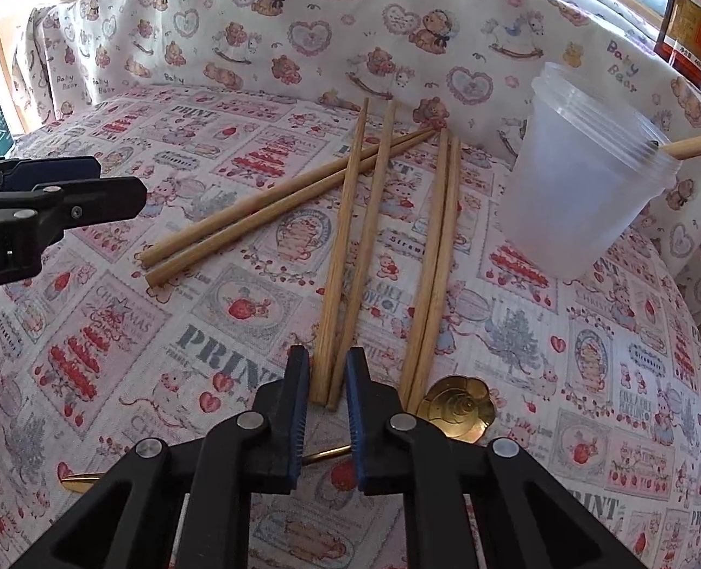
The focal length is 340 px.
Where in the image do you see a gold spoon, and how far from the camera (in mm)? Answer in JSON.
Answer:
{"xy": [459, 408], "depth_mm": 113}

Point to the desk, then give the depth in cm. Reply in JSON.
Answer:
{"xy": [74, 340], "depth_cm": 11.9}

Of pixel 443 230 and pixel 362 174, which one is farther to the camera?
pixel 362 174

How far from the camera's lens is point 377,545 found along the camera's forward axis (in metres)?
0.093

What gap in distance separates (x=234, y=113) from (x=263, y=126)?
0.040 metres

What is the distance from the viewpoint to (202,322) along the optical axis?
137 millimetres

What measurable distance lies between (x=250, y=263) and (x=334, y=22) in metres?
0.203

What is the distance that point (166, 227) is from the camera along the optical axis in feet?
0.546

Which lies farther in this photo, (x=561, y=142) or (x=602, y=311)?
(x=602, y=311)

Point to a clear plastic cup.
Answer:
(584, 189)

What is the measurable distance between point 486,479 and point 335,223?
5.82 inches

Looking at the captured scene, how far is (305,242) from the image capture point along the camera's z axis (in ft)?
0.559

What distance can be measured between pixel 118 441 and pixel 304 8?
304 mm

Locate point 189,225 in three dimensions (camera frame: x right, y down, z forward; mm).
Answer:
(-85, -31, 159)

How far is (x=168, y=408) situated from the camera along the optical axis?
113 mm

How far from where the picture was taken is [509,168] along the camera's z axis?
0.793ft

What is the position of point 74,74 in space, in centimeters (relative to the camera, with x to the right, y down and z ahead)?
(-42.2, -32.4, 30.1)

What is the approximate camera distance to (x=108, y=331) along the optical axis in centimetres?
12.6

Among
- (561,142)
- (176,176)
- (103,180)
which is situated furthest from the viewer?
(176,176)

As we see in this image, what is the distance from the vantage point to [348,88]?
24.7 cm
